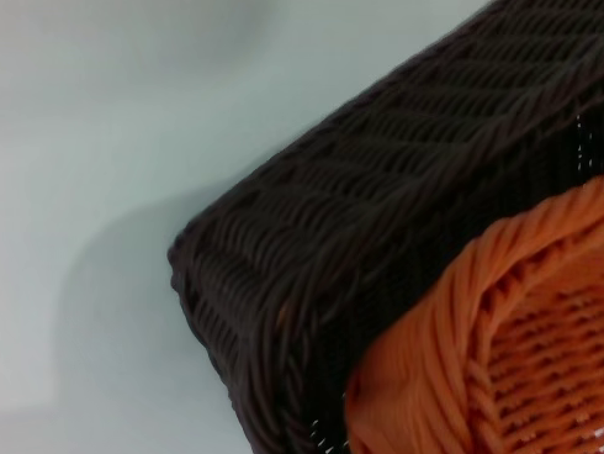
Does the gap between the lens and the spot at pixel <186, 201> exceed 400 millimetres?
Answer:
No.
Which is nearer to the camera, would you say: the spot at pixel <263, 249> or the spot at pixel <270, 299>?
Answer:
The spot at pixel <270, 299>.
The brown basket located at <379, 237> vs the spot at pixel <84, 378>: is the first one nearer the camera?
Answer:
Yes.
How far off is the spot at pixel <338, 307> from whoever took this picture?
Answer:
201 millimetres.
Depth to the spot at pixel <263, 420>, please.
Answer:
204 millimetres.
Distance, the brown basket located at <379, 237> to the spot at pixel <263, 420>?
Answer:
59 millimetres.
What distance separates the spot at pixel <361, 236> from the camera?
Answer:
204 millimetres.
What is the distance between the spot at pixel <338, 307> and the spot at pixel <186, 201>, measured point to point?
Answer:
100 millimetres.
